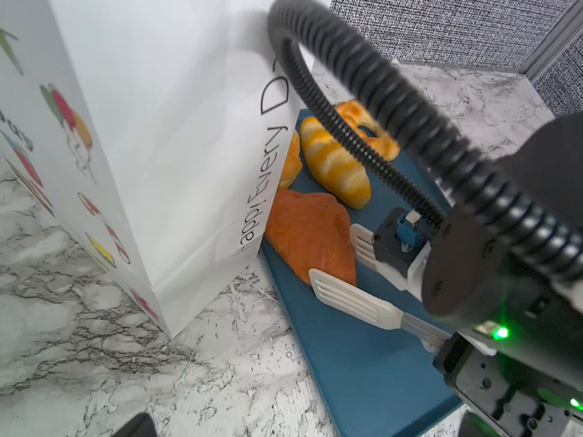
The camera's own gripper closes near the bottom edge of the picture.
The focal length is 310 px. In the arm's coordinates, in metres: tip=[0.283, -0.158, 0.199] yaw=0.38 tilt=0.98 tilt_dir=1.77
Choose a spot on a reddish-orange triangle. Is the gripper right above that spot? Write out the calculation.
Reddish-orange triangle: pixel (310, 239)
Going straight down, the gripper lands at: (240, 431)
Error right in the picture: about 0.048 m
Error up in the picture: about 0.153 m
Picture right, in the arm's axes = (cos(yaw), sin(yaw)) = (cos(0.38), sin(0.38)) = (0.929, 0.371)
Picture up, in the arm's axes = (-sin(yaw), cos(yaw)) = (-0.371, 0.929)
Move = error right * picture right + error up * picture up = 0.048 * (0.929, 0.371) + 0.153 * (-0.371, 0.929) = (-0.012, 0.160) m
Target = tip + move = (0.283, -0.158) + (-0.012, 0.160) = (0.271, 0.002) m
Length of the move = sqrt((-0.012)^2 + 0.160^2) = 0.160 m
Lined up (within 0.02 m)? 0.160 >= 0.02, so no
